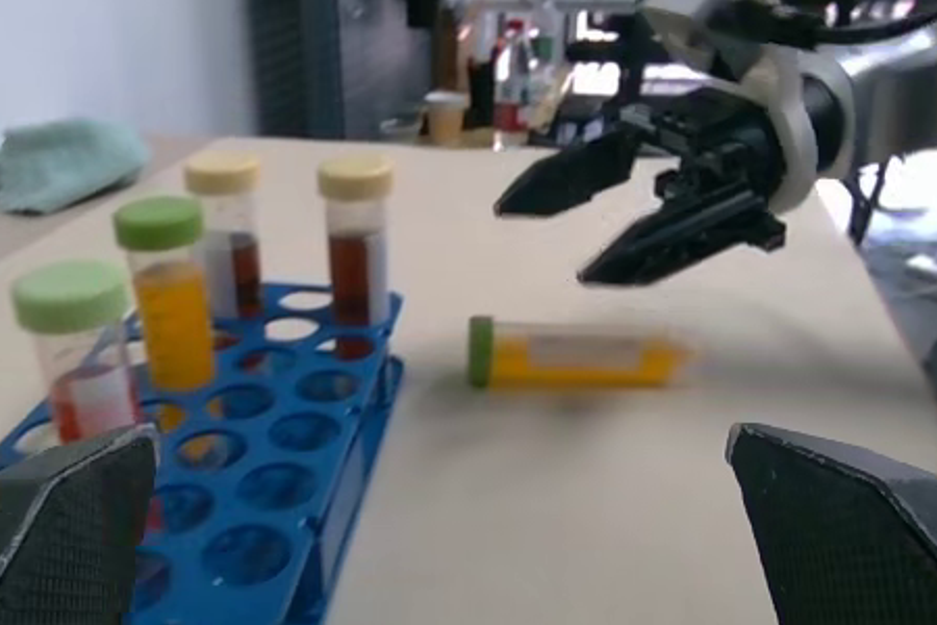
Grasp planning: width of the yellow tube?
2.9 centimeters
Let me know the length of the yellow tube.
10.9 centimeters
